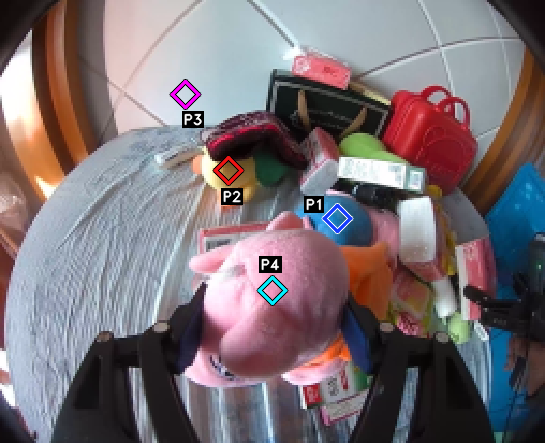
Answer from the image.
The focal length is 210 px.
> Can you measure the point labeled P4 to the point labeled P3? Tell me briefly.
~595 mm
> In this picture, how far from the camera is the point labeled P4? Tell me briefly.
85 mm or so.
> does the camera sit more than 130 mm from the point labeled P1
yep
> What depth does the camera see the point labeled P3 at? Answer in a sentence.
I'd say 453 mm.
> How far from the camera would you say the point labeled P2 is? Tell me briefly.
Somewhere near 276 mm.
